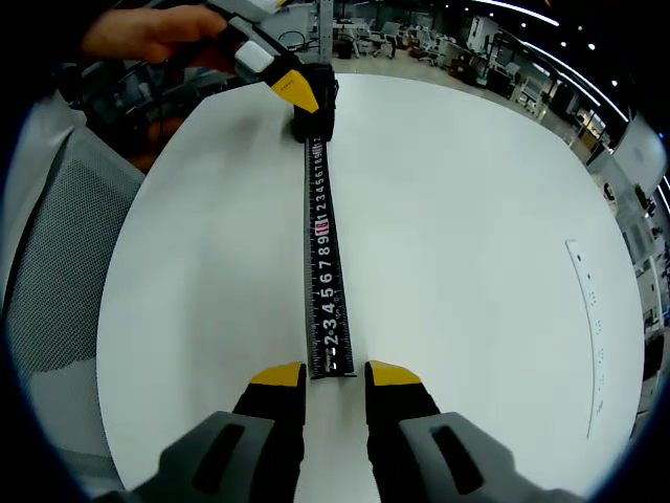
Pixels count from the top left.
(1) Is the point at (171, 277) nearer the camera than the point at (377, 162), or is it the reverse? Reply in plain English.
Solution: the point at (171, 277)
(2) How far from the camera would you say the point at (385, 193) is? Reply in plain English.
Solution: About 7.7 inches.
(3) The point at (168, 290) is how far from the camera? Reply in plain English.
Solution: It's about 5.8 inches away.
(4) Depth ordering question: the point at (157, 200) in front of the point at (175, 327) relative to the camera? (yes/no)
Solution: no
(5) What's the depth of the point at (325, 201) in this frame? Reply in plain English.
Solution: The point at (325, 201) sits about 6.8 inches away.
